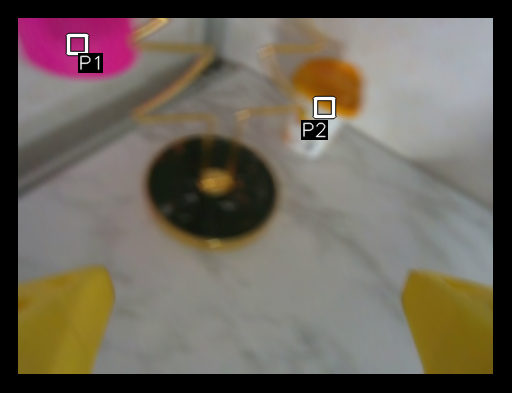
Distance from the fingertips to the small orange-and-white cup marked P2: 0.293 meters.
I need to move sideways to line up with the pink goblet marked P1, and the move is 0.133 meters left.
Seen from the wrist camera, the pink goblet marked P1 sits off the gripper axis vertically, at 0.065 meters up.
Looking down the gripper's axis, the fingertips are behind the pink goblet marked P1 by 0.166 meters.
